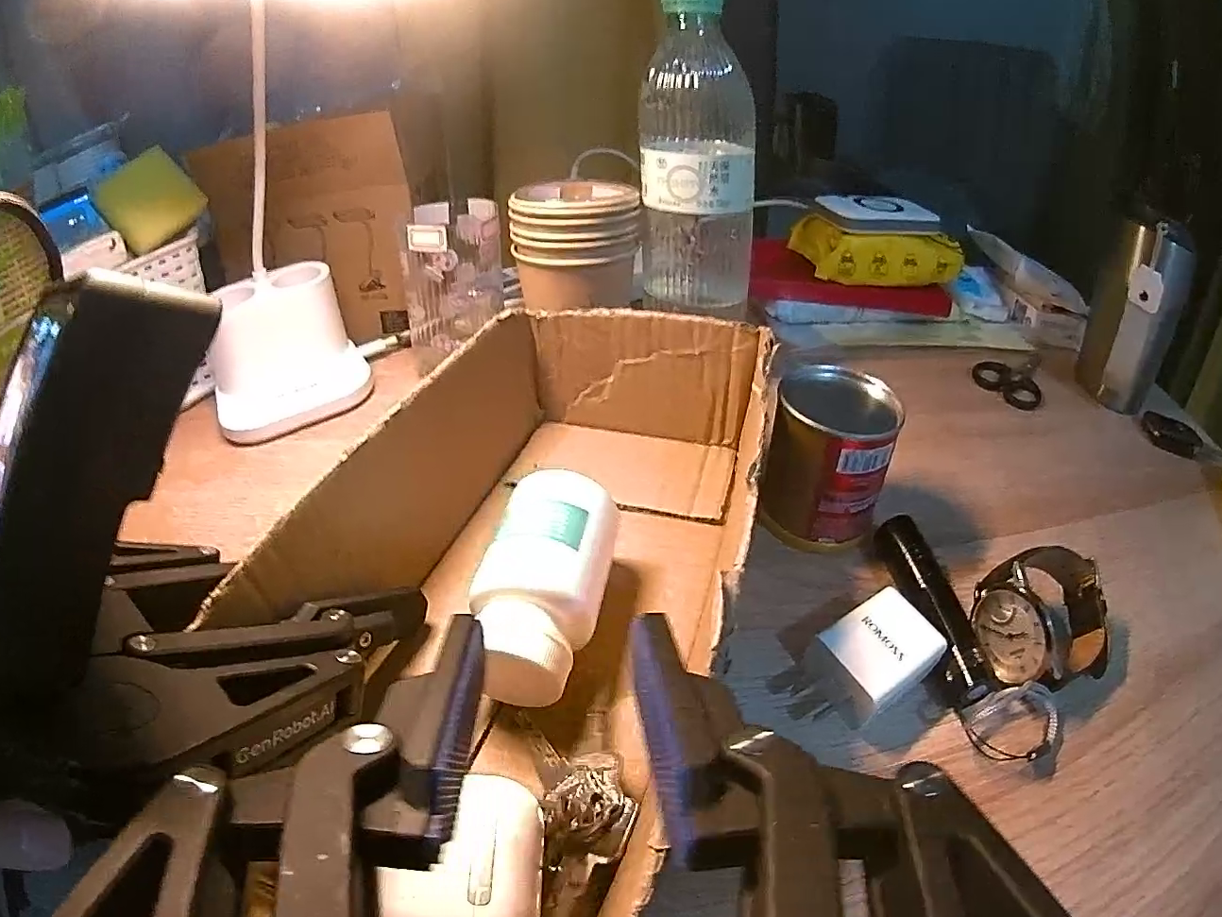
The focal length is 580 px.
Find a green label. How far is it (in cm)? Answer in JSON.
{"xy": [565, 522], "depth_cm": 19.5}
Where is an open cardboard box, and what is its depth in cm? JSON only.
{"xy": [341, 484], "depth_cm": 18.3}
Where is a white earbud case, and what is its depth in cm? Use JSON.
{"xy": [471, 869], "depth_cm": 11.8}
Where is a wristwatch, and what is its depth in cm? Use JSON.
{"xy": [1027, 623], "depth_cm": 15.2}
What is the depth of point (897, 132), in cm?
48.3
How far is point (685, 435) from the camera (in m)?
0.288
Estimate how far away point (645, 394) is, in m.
0.284
